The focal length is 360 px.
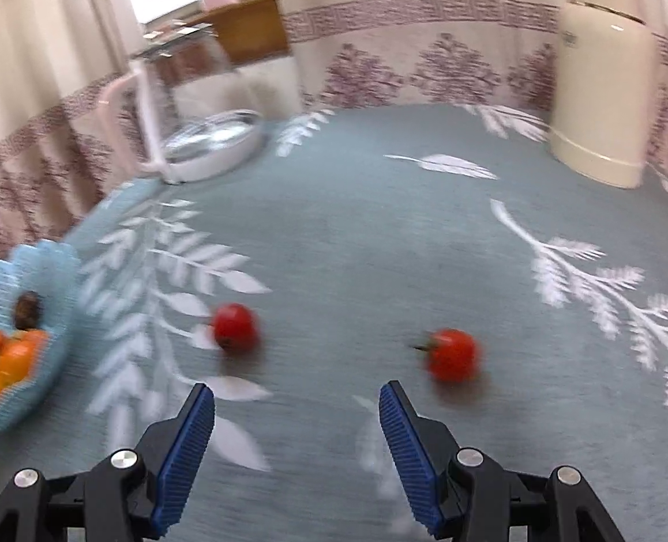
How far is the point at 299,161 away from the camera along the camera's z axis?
379 mm

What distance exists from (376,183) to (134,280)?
9.03 inches

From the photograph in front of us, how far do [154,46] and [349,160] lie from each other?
0.263 meters

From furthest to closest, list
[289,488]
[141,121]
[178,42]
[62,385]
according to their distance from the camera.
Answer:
[141,121] > [178,42] > [62,385] > [289,488]

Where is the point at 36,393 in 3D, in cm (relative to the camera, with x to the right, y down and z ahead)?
(-19.1, 7.6, 15.9)

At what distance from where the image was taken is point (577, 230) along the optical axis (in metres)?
0.232

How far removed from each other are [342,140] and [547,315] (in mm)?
309

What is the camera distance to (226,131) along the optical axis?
0.432m

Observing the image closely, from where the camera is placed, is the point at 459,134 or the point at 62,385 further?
the point at 459,134

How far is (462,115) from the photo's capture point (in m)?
0.423

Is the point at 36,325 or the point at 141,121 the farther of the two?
the point at 141,121

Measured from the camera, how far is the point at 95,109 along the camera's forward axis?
51.6 cm

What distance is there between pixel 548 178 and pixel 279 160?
29.2cm

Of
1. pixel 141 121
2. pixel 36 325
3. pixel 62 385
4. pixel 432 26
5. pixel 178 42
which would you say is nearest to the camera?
pixel 62 385

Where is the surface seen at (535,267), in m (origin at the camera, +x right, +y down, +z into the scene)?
(0.134, -0.005, 0.210)

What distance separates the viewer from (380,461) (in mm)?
140

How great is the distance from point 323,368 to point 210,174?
0.319 metres

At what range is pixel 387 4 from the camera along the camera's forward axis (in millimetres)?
430

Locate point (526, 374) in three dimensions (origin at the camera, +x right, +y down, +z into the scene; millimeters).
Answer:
(101, 51, 159)

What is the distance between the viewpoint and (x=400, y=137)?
1.264 ft

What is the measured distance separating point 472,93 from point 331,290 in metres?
0.456

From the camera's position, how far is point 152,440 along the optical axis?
7.4 centimetres

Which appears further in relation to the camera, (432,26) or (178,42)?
(432,26)
